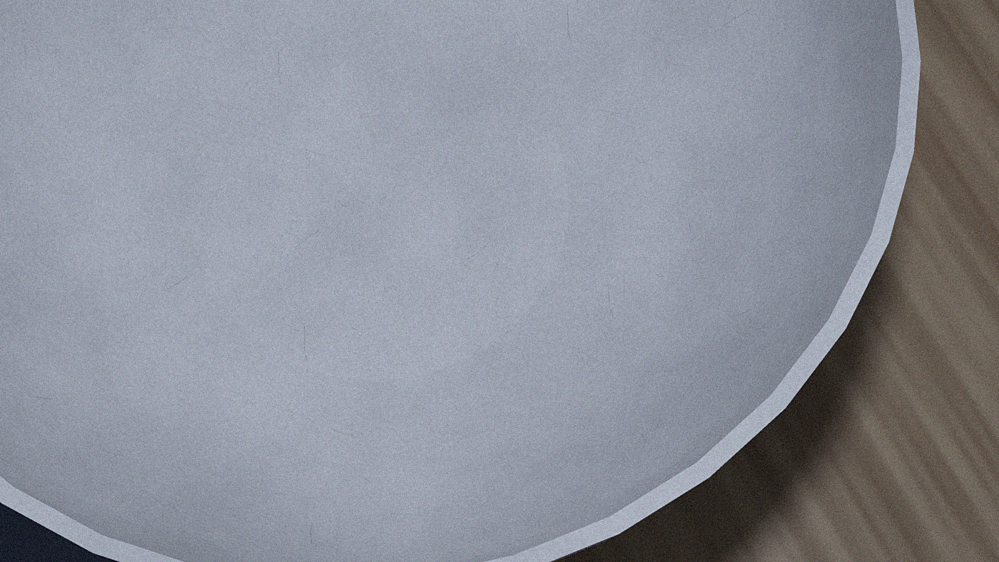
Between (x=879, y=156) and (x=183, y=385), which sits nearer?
(x=879, y=156)

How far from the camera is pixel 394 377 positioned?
378 millimetres

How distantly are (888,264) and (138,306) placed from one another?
14.9 cm

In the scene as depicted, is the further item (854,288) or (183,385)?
(183,385)

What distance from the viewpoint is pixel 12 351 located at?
13.79 inches

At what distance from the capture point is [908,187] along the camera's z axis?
0.395 metres

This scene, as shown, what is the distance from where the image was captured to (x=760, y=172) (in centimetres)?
36.4

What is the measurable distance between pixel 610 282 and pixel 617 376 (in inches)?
0.94

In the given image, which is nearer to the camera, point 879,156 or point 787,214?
point 879,156

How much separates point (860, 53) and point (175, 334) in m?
0.141

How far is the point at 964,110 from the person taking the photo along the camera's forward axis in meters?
0.400

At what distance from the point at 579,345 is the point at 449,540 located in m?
0.058

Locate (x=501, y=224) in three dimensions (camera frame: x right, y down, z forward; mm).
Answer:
(0, -11, 388)

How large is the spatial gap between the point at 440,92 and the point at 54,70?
0.253 feet

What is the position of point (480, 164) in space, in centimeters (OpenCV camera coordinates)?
(-0.4, -2.4, 39.3)

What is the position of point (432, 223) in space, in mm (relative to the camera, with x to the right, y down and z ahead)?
(-13, -11, 388)

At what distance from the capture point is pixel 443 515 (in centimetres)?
34.5

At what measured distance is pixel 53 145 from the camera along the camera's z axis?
0.380 m

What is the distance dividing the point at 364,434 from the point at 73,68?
94 millimetres

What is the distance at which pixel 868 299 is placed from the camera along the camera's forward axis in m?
0.387

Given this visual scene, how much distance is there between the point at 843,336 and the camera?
0.384 metres
